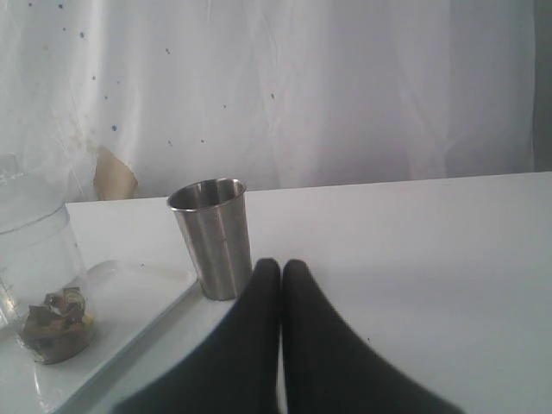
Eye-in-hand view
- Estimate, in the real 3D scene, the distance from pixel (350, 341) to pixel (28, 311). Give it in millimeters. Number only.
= 338
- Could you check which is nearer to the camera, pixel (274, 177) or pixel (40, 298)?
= pixel (40, 298)
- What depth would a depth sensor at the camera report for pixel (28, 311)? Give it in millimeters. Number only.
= 336
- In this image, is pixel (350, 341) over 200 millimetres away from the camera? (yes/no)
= no
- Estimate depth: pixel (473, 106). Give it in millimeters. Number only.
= 623
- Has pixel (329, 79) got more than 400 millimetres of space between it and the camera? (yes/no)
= yes
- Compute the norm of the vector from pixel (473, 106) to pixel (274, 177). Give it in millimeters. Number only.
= 331
